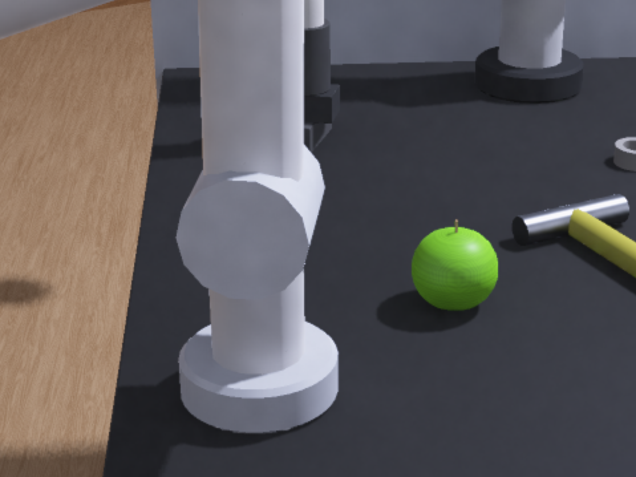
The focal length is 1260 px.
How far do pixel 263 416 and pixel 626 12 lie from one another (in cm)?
94.7

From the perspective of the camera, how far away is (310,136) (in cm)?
130.3

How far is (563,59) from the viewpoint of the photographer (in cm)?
148.9

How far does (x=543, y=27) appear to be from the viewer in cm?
143.7

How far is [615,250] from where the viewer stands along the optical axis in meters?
1.059

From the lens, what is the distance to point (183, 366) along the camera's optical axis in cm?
87.0

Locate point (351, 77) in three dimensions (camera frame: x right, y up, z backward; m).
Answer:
(0.041, 0.197, -1.541)

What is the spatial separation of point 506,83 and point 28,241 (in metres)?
1.437

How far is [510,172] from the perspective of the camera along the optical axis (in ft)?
4.151

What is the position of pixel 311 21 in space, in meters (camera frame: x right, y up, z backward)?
(-0.007, 0.218, -1.269)

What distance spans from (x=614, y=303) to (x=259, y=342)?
0.326 meters

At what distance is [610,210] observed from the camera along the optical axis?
3.706 feet

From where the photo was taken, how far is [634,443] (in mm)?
837

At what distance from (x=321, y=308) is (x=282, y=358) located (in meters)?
0.159

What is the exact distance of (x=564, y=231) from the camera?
111.4 cm

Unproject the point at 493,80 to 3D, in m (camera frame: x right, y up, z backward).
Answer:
(0.204, 0.184, -1.459)
